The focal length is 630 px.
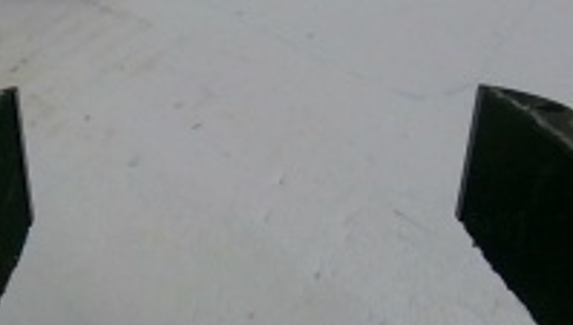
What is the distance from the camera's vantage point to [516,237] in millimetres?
102

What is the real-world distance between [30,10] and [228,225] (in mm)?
161

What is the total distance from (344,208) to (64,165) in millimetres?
104

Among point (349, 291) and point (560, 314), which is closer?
point (560, 314)

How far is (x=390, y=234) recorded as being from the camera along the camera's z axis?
227 mm

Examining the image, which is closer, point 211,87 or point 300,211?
point 300,211

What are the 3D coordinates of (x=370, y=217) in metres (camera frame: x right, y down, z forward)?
(0.029, 0.020, 0.232)

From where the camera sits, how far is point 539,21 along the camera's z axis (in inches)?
13.67

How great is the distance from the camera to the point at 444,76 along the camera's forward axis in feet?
0.98

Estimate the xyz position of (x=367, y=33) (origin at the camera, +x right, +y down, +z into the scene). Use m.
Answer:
(0.038, -0.064, 0.318)

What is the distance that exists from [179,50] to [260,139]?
67 mm

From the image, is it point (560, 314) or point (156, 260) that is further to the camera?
point (156, 260)

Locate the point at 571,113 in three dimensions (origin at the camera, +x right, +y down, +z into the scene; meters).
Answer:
(0.043, -0.008, 0.104)

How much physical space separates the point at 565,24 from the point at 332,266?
0.21 meters

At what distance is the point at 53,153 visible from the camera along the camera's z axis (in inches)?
8.97

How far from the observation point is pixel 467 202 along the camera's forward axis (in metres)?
0.12

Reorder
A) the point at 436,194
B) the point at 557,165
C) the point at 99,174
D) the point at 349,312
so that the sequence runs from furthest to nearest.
the point at 436,194, the point at 99,174, the point at 349,312, the point at 557,165

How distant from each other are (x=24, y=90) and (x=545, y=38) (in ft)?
0.84

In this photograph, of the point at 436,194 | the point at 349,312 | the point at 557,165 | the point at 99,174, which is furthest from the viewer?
the point at 436,194

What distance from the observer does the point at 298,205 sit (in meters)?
0.23

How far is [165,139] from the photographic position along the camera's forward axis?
243mm

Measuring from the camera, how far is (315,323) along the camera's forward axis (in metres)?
0.20

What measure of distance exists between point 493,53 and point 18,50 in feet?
0.74
